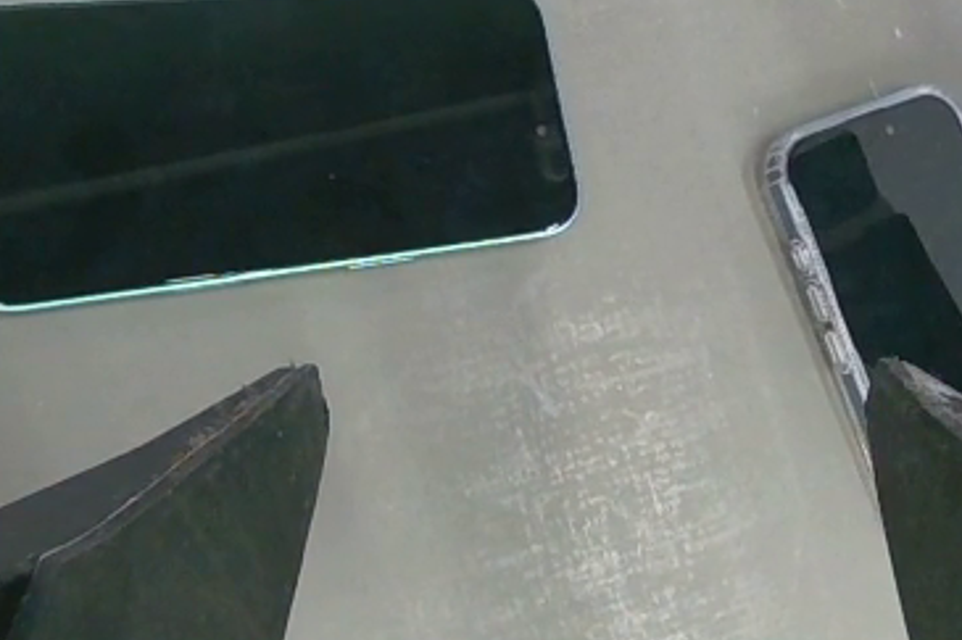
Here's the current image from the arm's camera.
To line up with the phone @ (146, 146), the gripper must shift left.
In this image, the depth of the phone @ (146, 146) is roughly 24 cm.
